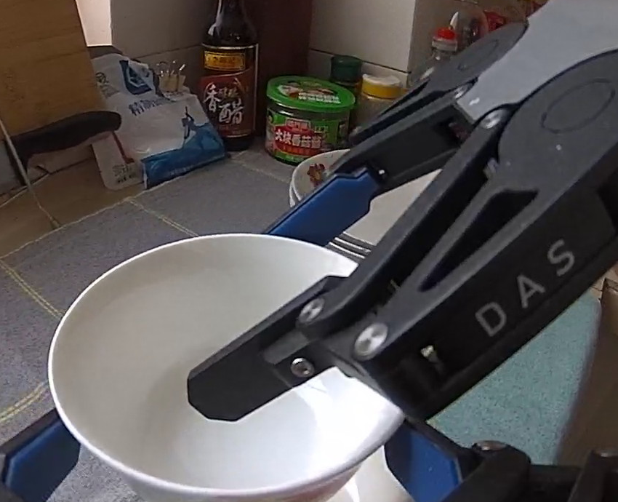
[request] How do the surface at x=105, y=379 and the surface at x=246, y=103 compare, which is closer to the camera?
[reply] the surface at x=105, y=379
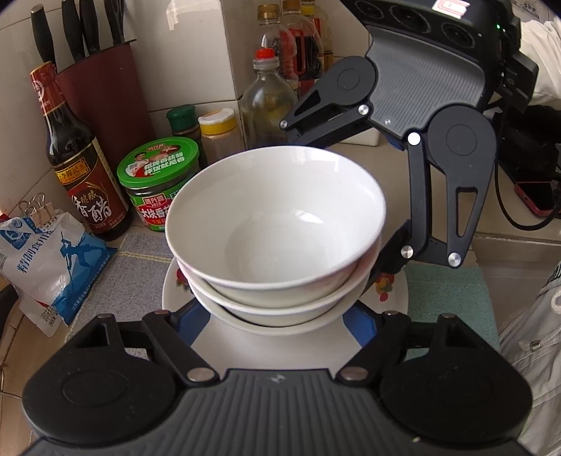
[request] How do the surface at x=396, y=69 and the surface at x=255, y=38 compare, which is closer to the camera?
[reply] the surface at x=396, y=69
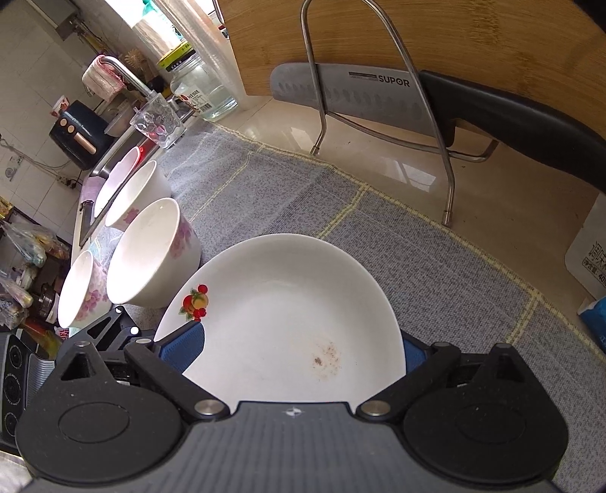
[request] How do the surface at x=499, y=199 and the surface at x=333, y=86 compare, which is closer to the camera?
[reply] the surface at x=499, y=199
